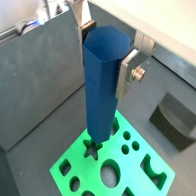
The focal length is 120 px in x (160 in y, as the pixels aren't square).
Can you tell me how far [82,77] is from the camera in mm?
481

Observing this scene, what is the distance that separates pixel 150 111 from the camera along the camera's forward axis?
44.4 centimetres

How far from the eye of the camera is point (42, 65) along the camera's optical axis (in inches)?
15.68

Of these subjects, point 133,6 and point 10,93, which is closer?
point 133,6

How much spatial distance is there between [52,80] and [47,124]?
116 millimetres

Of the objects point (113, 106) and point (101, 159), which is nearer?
point (113, 106)

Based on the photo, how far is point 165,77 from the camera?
1.704 ft

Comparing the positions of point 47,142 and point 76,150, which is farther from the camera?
point 47,142

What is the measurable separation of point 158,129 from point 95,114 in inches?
12.60

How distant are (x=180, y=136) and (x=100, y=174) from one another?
251 mm

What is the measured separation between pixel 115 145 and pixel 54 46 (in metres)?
0.320

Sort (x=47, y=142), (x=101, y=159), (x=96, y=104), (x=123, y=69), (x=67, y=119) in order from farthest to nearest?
(x=67, y=119), (x=47, y=142), (x=101, y=159), (x=96, y=104), (x=123, y=69)

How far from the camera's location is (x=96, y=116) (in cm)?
18.3

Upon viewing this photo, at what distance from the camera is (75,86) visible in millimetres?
469

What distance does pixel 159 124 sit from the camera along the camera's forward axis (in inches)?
15.61

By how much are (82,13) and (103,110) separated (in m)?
0.097

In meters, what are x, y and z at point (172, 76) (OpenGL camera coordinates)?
(0.339, 0.075, -0.524)

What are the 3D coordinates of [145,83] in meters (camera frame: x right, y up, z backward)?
(0.208, 0.050, -0.504)

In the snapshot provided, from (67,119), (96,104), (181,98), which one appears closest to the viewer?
(96,104)

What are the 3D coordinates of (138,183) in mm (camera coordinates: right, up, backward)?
(108, -158, -296)

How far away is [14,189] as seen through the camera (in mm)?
315

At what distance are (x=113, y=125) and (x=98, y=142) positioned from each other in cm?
18.7

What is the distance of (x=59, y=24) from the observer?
0.431m
